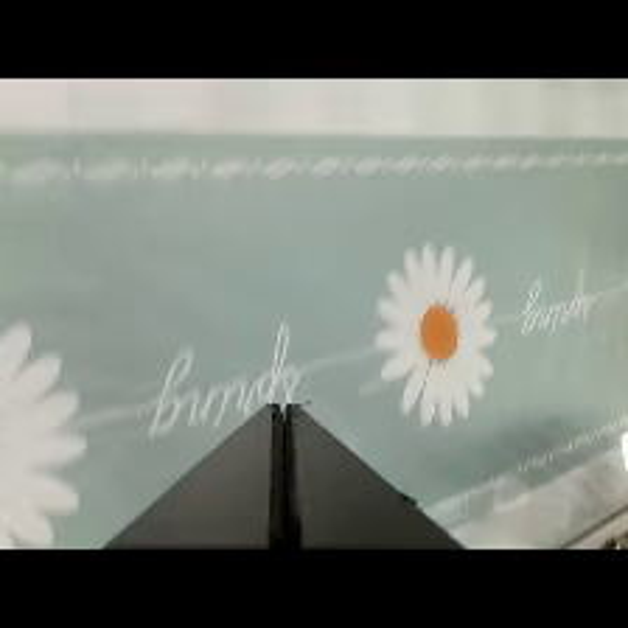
(1) In this picture, how far from the camera is the spot at pixel column 113, row 135 (cm)?
Solution: 33.6 cm
(2) I'd like the distance from the camera to the spot at pixel column 105, row 242. Use cm.
Solution: 33.4 cm
(3) whats closer to the camera the spot at pixel column 500, row 321 or the spot at pixel column 284, row 354
Solution: the spot at pixel column 284, row 354
(4) Depth of the spot at pixel column 152, row 169 from the viewer (cm)?
Solution: 34.9 cm
